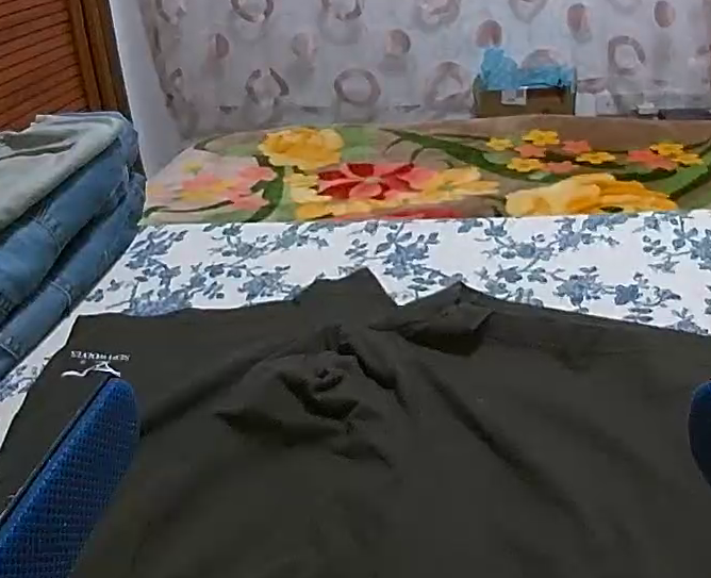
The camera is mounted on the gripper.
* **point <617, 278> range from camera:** 0.3 m.
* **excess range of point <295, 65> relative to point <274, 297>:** 1.8 m.
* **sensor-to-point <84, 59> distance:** 1.3 m.
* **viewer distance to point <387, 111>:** 2.1 m.
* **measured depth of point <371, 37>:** 2.0 m.
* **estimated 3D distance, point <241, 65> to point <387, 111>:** 0.5 m.
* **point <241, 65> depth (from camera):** 2.2 m.
